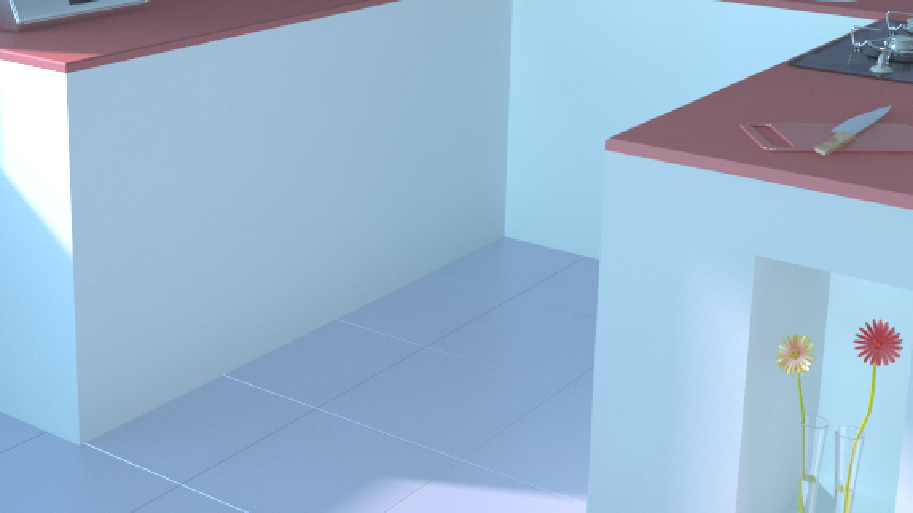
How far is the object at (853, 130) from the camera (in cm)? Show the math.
Edge pixels: (823, 155), (889, 105)
Physical size ≈ 12.6 cm
Apparent size = √((889 − 823)² + (155 − 105)²) = 83 px
Focal length ≈ 1410 px
Distance = focal length × physical size ÷ apparent size = 1410 × 12.6 ÷ 83 = 214.0 cm
